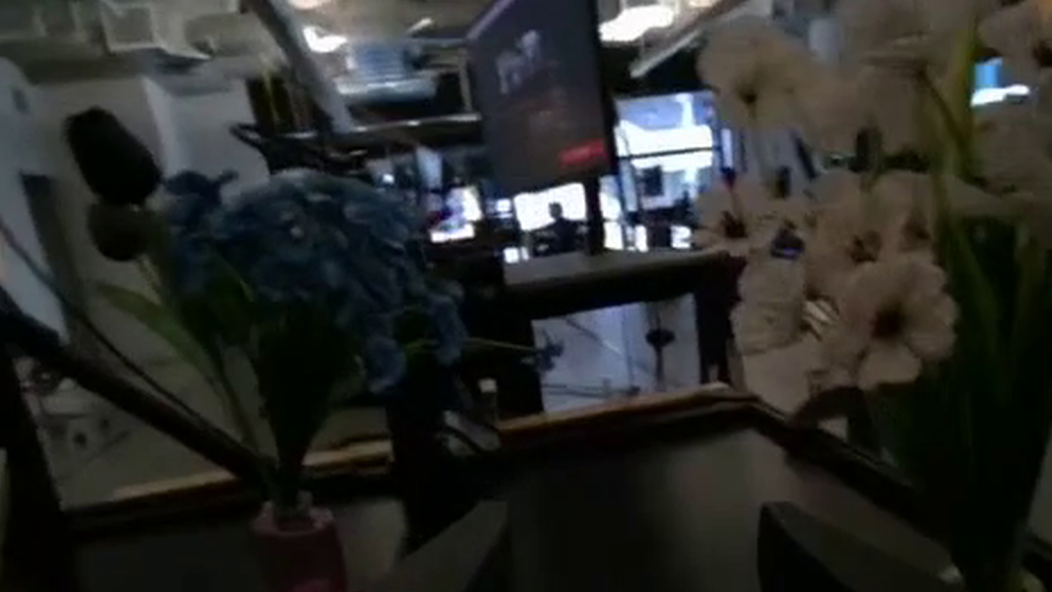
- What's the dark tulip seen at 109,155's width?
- 1.2 inches.
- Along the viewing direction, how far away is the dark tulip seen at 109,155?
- 14.2 inches.
